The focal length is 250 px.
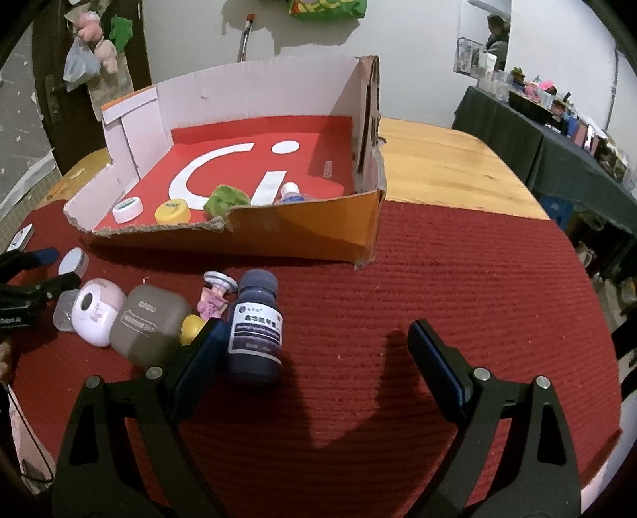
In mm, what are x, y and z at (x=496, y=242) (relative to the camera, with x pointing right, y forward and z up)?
(151, 166, 10)

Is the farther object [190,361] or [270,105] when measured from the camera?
[270,105]

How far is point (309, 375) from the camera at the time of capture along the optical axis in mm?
109

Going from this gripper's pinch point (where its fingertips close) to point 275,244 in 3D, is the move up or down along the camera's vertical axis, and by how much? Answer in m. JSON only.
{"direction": "up", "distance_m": 0.042}

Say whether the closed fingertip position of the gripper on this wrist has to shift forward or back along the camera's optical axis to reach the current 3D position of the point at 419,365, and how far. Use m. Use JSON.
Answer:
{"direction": "back", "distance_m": 0.036}

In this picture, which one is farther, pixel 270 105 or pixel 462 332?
pixel 270 105

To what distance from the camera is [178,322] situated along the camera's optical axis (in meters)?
0.11

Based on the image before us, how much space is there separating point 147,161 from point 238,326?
0.29 m

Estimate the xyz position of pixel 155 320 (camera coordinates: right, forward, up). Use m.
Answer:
(-0.085, 0.106, -0.035)

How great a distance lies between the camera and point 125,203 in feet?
0.59

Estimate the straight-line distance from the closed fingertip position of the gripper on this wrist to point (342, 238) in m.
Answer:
0.05

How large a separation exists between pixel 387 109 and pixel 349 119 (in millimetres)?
1058

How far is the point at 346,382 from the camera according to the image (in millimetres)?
106

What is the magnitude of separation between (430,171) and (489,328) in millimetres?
192

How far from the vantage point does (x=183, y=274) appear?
0.15 m

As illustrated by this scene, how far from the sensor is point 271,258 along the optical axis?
0.16 m

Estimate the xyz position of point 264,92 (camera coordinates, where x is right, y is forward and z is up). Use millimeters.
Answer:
(-63, 249, 197)

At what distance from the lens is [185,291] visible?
0.463ft

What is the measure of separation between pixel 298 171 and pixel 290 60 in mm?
145

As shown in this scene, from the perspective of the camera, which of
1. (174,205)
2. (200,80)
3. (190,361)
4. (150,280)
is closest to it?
(190,361)

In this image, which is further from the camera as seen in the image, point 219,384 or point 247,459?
point 219,384

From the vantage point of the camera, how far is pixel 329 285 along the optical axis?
144 mm

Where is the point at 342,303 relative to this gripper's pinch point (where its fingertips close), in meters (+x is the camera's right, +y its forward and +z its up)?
(0.014, 0.007, 0.009)

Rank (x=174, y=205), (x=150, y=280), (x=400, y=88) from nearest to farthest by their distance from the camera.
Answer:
(x=150, y=280) < (x=174, y=205) < (x=400, y=88)

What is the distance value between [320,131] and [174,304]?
0.26 meters

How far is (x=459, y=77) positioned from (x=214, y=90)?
1.24 m

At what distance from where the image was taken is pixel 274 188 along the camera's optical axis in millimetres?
206
